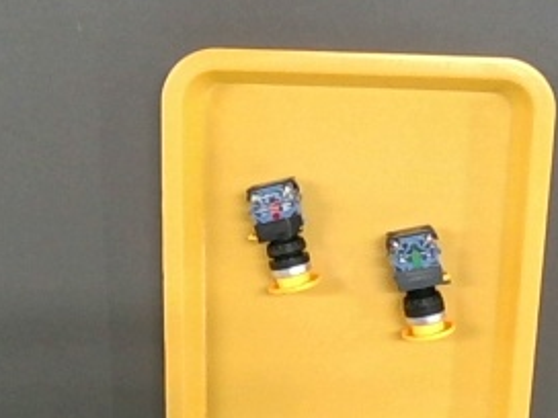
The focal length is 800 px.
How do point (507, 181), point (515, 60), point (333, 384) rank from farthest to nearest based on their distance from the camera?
point (333, 384) > point (507, 181) > point (515, 60)

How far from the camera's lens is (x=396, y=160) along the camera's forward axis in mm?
562

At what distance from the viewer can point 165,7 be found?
559mm

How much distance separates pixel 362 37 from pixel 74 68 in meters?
0.20

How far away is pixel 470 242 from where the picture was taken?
0.57m

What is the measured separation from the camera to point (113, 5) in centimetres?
56.1

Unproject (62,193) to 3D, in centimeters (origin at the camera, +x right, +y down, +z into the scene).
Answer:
(-15.7, -1.1, 58.8)

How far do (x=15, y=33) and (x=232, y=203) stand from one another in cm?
19.3

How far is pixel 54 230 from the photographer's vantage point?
0.59 m

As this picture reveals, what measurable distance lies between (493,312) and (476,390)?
0.203 feet

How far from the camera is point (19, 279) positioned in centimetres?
60.2

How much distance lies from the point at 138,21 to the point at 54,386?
0.28m

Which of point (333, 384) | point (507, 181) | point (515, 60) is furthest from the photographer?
point (333, 384)

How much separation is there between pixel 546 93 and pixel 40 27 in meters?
0.35

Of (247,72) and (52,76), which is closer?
(247,72)

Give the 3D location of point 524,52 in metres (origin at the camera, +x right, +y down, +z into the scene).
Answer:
(0.169, -0.108, 0.543)

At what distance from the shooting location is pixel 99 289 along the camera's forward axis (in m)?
0.60

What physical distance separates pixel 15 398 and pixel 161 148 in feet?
0.75

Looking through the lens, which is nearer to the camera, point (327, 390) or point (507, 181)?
point (507, 181)

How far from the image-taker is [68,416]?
61.8cm

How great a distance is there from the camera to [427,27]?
546mm

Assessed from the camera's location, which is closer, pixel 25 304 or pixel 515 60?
pixel 515 60

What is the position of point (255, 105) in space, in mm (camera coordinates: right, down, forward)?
(-16, -72, 563)
